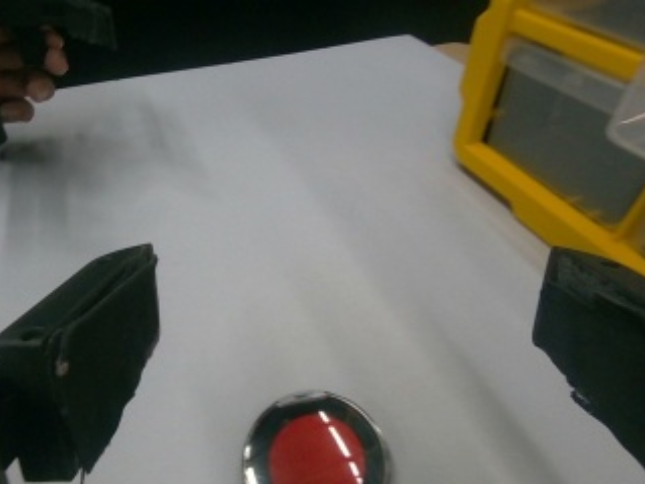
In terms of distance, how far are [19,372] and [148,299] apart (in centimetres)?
2.5

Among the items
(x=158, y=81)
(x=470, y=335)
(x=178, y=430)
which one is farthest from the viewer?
(x=158, y=81)

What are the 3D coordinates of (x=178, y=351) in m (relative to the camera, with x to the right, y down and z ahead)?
(-0.076, 0.057, 0.226)

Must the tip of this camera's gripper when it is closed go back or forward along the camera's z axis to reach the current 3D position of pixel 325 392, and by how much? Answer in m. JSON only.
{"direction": "forward", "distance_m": 0.096}

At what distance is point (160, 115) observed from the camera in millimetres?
408

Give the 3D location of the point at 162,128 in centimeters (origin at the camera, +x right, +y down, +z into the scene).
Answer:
(-14.6, -10.4, 39.2)

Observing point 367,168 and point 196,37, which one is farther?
point 196,37

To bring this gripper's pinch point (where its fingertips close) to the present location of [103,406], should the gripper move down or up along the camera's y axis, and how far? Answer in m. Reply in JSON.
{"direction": "down", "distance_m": 0.018}

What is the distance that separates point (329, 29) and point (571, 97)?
378 mm

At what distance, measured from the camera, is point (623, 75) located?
0.752ft

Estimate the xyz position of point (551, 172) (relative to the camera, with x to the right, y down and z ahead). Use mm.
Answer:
(150, -46, 295)

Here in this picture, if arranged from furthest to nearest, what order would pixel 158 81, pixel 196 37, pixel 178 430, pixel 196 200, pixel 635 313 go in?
pixel 196 37 > pixel 158 81 > pixel 196 200 > pixel 178 430 > pixel 635 313

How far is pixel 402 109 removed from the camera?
43.1 cm

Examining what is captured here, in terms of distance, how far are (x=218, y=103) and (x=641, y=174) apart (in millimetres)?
346

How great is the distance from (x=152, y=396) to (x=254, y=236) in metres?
0.120

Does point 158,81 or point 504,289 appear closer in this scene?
point 504,289

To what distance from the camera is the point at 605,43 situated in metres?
0.238

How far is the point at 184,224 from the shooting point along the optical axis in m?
0.297

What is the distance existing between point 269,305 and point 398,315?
0.241ft

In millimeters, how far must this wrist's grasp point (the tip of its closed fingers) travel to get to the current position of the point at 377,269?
166

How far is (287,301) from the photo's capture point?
25.3 cm

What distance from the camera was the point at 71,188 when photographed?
1.057ft

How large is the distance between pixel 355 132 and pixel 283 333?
22.5cm

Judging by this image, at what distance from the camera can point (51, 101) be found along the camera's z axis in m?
0.422

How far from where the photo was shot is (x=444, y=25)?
0.619 meters

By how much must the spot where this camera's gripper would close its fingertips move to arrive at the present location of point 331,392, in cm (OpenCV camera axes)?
(0.1, 6.7, 10.1)

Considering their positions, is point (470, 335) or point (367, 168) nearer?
point (470, 335)
